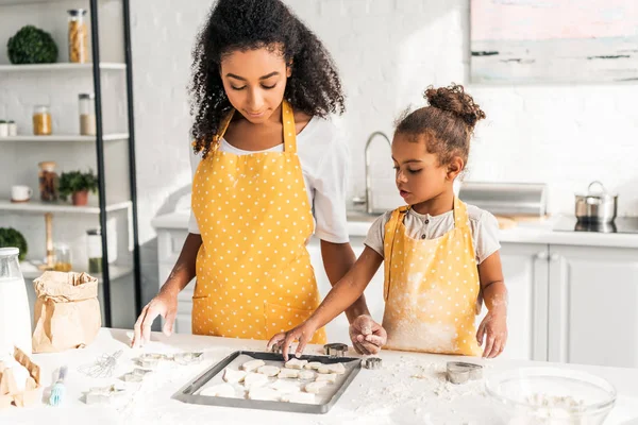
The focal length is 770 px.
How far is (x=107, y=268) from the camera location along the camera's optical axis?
3.66 meters

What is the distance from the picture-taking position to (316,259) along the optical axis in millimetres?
3072

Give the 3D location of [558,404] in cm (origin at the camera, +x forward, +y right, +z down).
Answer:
(107, 33, 27)

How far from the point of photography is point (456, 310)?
161cm

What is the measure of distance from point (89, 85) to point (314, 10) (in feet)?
3.98

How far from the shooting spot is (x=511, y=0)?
3.20 m

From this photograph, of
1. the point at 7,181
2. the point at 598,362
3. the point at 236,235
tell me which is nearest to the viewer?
the point at 236,235

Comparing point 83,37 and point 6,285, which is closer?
point 6,285

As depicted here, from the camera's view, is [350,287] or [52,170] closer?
[350,287]

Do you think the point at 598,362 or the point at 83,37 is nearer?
the point at 598,362

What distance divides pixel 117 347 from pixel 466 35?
2.26 meters

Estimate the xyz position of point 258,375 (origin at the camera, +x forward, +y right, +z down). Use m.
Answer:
(1.34, -0.10, 0.28)

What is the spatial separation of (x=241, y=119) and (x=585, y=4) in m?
1.91

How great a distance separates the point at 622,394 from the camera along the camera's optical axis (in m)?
1.26

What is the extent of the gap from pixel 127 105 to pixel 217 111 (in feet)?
6.97

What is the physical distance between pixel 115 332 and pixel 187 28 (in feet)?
7.47

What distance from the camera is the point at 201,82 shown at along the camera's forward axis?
1828mm

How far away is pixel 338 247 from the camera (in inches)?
71.4

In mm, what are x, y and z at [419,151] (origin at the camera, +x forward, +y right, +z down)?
(1579, 206, -125)

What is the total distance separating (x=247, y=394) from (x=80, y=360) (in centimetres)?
42

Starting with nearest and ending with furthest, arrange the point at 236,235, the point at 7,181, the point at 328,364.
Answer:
the point at 328,364 < the point at 236,235 < the point at 7,181

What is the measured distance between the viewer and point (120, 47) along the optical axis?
3793mm

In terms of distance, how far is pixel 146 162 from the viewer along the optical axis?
150 inches
